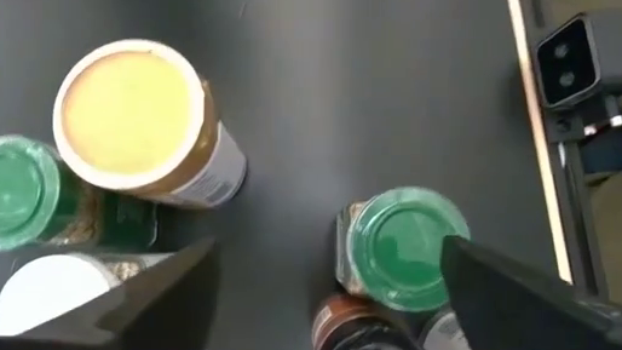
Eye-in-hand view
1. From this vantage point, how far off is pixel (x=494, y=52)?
27.3 centimetres.
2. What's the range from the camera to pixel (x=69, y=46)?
26.9 centimetres.
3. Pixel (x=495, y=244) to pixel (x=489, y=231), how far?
0.8 centimetres.
